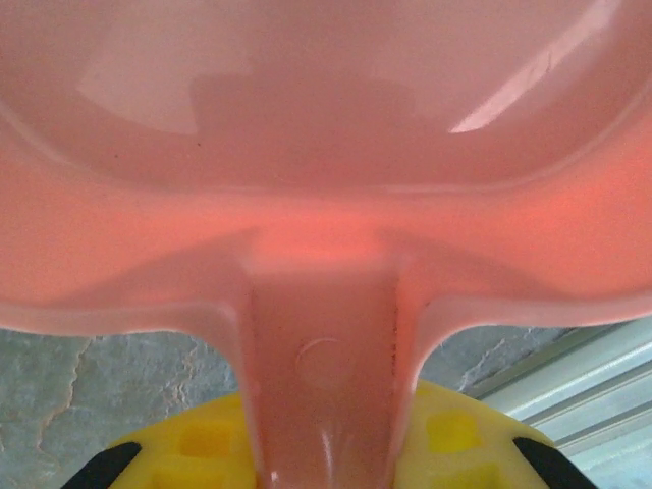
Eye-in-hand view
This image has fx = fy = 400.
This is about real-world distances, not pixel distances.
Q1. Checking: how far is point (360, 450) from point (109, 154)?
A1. about 7.1 centimeters

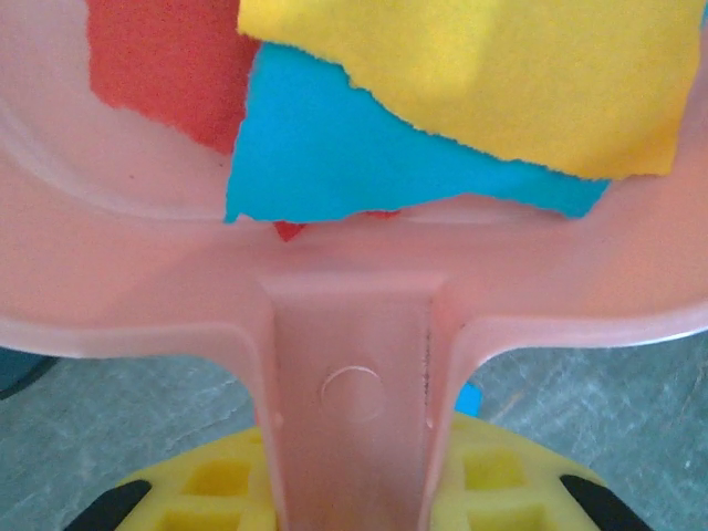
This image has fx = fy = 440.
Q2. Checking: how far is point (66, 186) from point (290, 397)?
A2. about 5.2 centimeters

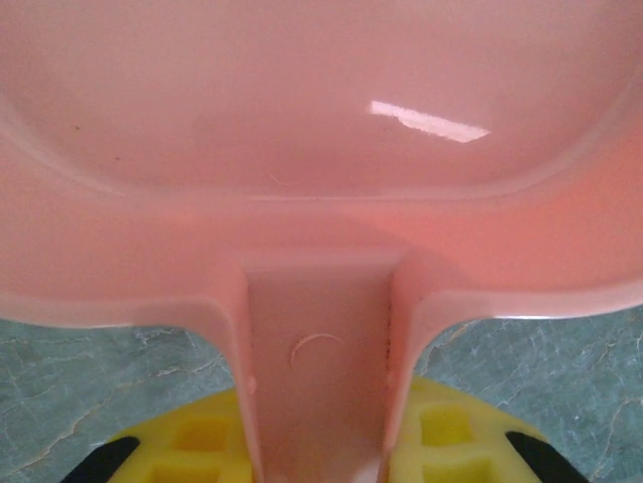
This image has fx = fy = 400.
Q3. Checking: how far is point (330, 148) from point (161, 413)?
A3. about 25.4 centimeters

